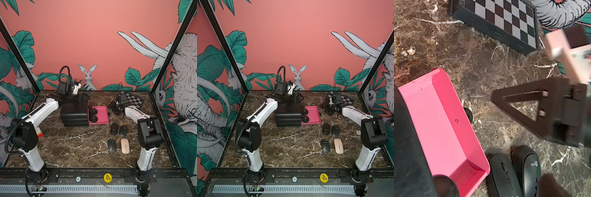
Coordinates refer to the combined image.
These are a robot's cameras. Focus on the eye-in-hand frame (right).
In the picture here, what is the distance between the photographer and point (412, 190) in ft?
0.381

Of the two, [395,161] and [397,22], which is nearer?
[395,161]

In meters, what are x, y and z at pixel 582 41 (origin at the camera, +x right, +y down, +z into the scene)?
(0.101, -0.065, 0.276)

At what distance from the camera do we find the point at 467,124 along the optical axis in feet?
1.067

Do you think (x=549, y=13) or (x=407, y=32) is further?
(x=549, y=13)

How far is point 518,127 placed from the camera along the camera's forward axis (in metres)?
0.493

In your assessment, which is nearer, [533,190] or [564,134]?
[564,134]

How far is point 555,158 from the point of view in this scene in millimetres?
568

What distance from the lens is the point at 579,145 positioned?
0.855 ft

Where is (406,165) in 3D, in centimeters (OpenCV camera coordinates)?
(-4.9, 3.5, 11.6)

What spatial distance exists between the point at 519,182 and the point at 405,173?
357 mm

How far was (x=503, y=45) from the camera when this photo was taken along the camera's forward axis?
51.4cm

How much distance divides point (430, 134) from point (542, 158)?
0.301m

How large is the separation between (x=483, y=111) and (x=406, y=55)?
0.181 meters

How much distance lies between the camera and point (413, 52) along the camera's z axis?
1.102 feet

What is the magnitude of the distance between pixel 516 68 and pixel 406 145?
0.439 m

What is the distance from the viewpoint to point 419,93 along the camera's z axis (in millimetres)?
309
